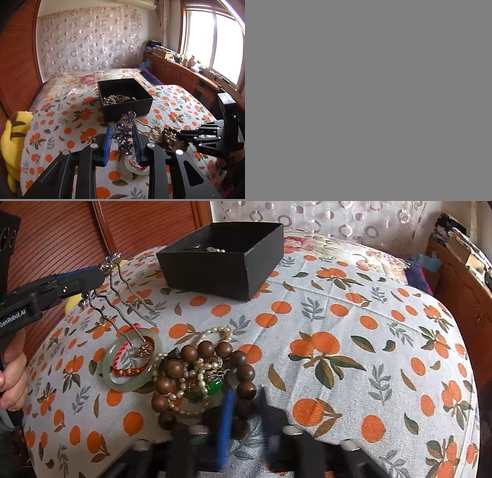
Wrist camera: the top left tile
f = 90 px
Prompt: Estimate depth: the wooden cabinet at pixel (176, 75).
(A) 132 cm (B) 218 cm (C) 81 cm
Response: (A)

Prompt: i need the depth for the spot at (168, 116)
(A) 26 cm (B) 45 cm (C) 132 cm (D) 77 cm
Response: (A)

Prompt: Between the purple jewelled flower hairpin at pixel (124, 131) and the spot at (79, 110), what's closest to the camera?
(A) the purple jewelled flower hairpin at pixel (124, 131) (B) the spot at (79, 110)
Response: (A)

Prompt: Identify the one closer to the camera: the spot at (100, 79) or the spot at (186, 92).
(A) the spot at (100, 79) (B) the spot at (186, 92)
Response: (B)

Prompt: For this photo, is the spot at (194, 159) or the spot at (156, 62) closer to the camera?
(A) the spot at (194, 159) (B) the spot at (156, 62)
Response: (A)

